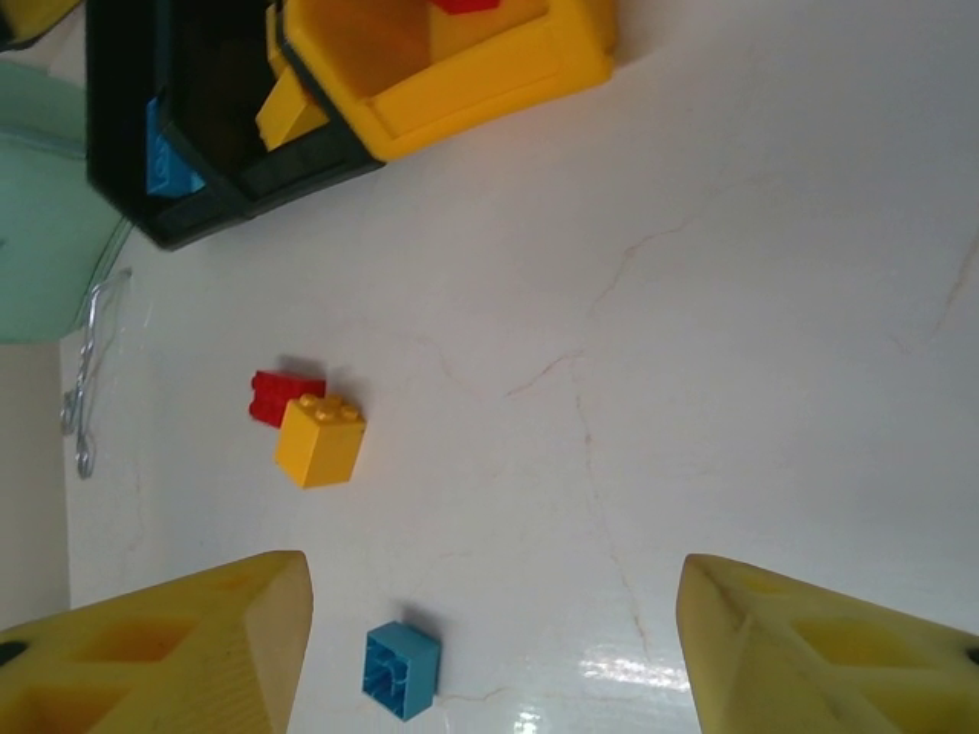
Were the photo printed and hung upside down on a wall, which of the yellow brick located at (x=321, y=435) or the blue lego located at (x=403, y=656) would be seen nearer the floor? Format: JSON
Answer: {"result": "the yellow brick"}
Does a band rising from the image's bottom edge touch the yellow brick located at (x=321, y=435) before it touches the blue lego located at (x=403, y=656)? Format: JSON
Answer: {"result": "no"}
